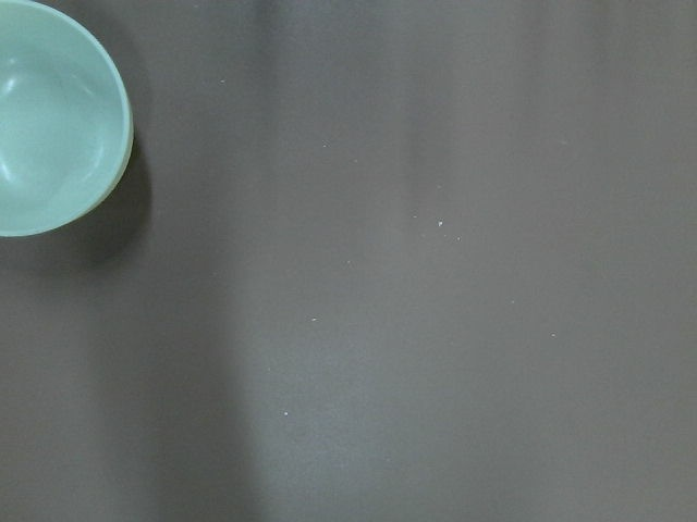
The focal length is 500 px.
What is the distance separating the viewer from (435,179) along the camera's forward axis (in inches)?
14.36

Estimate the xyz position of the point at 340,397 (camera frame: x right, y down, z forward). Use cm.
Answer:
(-0.7, 10.1, 36.9)

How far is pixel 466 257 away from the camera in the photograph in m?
0.370

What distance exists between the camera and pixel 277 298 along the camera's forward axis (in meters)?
0.360

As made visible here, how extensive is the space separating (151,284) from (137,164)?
0.273 ft

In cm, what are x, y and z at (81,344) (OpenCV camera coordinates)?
(-18.7, 5.9, 35.0)

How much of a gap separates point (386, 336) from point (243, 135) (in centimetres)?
17.6

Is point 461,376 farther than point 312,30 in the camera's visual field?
Yes

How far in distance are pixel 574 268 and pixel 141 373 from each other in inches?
12.80

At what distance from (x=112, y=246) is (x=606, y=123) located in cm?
36.6

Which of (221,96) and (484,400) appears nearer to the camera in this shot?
(221,96)

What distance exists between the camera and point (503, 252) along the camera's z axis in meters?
0.373

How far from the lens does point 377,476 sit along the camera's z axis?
0.375 metres

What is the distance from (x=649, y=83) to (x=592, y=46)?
0.052 meters

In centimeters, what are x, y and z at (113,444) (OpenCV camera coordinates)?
(-16.7, 13.1, 35.6)

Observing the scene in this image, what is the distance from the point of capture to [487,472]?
38.2cm

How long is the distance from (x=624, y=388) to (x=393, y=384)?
0.180 m

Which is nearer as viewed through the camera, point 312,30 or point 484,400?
point 312,30

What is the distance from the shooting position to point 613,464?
390mm

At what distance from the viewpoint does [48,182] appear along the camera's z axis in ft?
1.100

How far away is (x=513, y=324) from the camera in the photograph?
377mm
